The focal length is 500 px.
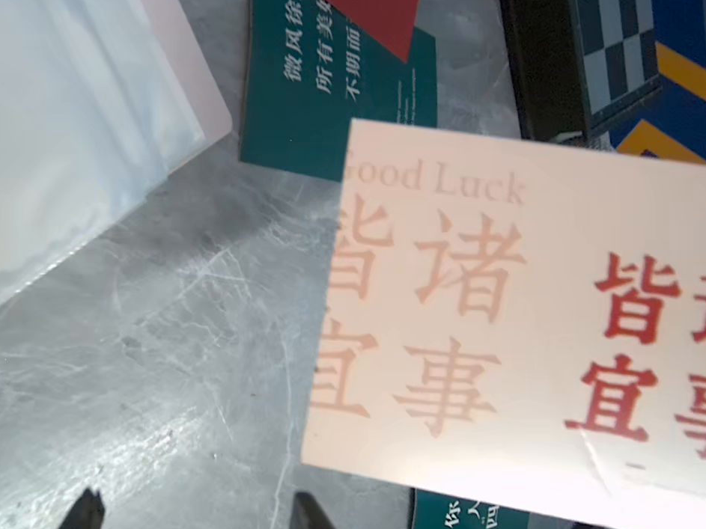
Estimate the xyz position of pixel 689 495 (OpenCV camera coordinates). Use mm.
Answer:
(79, 54, 161)

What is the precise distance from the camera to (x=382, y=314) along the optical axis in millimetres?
141

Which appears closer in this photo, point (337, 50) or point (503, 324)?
point (503, 324)

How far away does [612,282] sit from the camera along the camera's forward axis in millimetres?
153

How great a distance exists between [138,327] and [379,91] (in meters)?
0.176

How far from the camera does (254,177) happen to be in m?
0.220

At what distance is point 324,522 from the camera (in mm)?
89

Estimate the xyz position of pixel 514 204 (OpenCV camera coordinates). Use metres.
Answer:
(0.038, -0.015, 0.147)

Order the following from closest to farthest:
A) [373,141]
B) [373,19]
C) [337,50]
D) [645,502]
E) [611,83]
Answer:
[373,141], [645,502], [337,50], [373,19], [611,83]

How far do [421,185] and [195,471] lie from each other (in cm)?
14.2

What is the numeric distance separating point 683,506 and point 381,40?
0.717 ft

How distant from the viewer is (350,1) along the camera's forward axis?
262 mm

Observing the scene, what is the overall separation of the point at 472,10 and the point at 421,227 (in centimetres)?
26.0

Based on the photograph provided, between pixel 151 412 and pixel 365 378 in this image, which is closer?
pixel 365 378

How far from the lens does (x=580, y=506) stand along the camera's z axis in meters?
0.157

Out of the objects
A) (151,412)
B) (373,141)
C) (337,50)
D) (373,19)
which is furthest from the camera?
(373,19)

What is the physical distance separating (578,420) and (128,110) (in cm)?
16.5

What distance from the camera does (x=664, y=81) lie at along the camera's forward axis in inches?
22.16

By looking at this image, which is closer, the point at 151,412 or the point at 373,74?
the point at 151,412

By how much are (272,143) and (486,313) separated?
123mm

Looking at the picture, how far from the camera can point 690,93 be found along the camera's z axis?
558 millimetres

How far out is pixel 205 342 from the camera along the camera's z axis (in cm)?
20.4

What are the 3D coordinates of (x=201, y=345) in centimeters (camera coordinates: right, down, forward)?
(-6.3, 3.2, 20.2)
